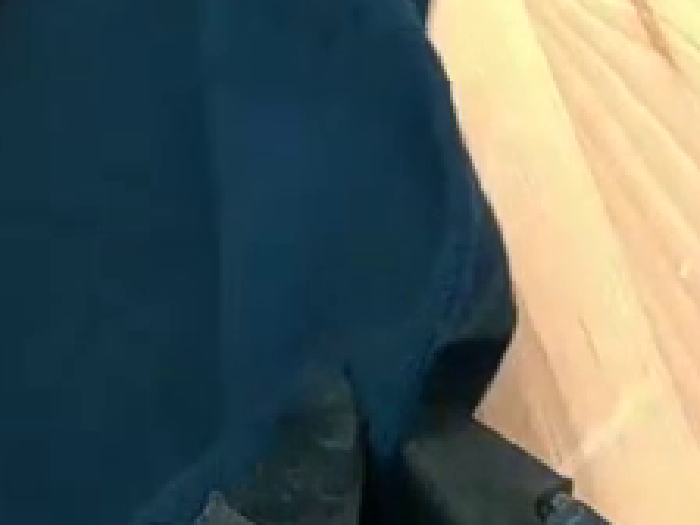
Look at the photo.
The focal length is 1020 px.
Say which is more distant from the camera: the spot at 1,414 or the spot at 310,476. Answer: spot at 1,414
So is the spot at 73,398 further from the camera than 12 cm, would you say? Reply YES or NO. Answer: YES.
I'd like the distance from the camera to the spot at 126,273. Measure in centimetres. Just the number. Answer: 20.5
